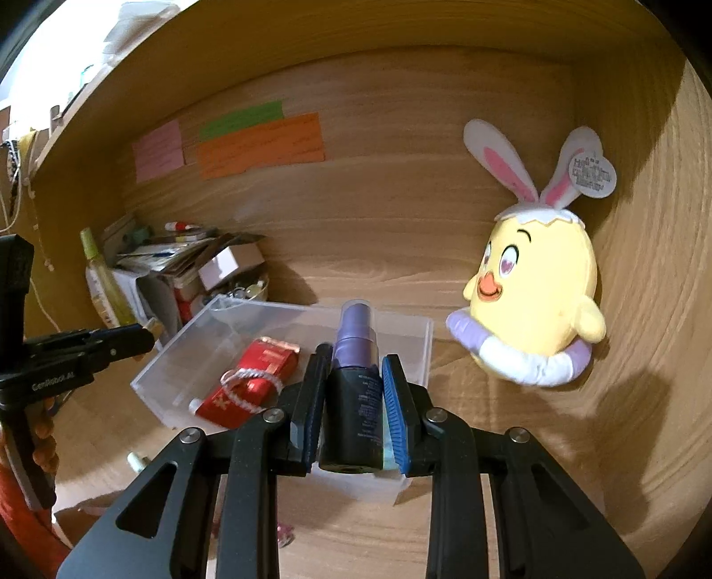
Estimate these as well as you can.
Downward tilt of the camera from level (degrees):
31
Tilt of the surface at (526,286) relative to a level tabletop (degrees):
64
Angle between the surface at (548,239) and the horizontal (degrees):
43
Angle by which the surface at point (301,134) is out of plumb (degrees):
1
